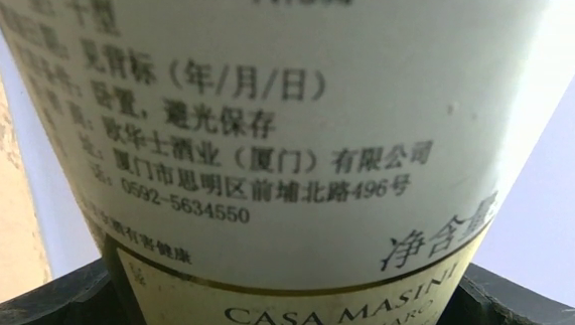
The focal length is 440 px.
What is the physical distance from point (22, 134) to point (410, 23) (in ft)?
2.37

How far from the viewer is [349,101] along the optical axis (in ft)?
0.14

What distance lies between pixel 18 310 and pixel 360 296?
0.07m

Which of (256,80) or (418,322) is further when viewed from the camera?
(418,322)

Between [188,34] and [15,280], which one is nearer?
[188,34]

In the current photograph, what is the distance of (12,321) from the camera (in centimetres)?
7.3

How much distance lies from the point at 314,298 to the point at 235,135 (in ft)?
0.10

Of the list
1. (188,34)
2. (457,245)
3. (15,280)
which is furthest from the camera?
(15,280)

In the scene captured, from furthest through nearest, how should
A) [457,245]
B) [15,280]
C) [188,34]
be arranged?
[15,280] → [457,245] → [188,34]

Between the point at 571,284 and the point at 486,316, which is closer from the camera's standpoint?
the point at 486,316

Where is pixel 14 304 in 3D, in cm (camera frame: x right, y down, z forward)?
(-5.5, 2.9, 8.6)

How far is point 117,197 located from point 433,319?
2.12 inches

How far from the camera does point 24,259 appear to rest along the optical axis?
1.969ft

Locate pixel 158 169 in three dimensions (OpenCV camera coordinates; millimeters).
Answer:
(-14, 1, 48)

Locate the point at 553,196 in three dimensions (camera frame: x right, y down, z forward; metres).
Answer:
(0.350, 0.045, 0.571)

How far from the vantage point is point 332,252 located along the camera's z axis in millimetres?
55

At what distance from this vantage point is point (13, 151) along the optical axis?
2.007 ft

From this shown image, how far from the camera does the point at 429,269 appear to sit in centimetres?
6.5

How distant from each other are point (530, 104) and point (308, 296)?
37 mm

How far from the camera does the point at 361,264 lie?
0.189ft

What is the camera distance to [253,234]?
53mm

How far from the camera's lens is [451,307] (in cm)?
7.9

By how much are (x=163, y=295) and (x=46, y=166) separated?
68.4 centimetres
